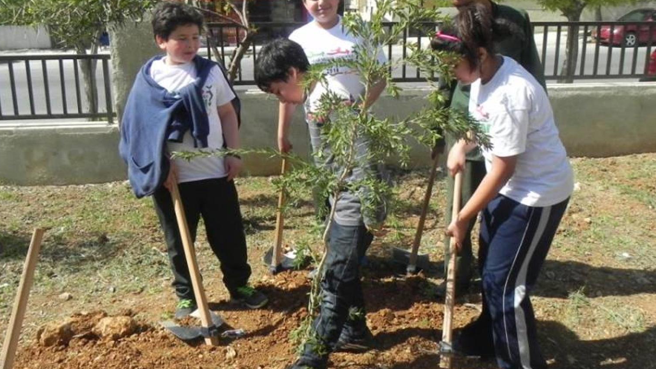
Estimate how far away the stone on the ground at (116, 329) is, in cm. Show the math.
Opposite edges: (93, 329), (139, 326)
Actual span ≈ 23.0 cm
Apparent span = sqrt((139 - 93)^2 + (329 - 326)^2) = 46 px
Focal length ≈ 610 px
Distance from the camera = focal length * actual span / apparent span = 610 * 23.0 / 46 = 305.0 cm
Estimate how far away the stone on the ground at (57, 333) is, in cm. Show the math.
Opposite edges: (36, 338), (74, 330)
Actual span ≈ 18.8 cm
Apparent span = sqrt((74 - 36)^2 + (338 - 330)^2) = 39 px
Distance from the camera = focal length * actual span / apparent span = 610 * 18.8 / 39 = 294.1 cm
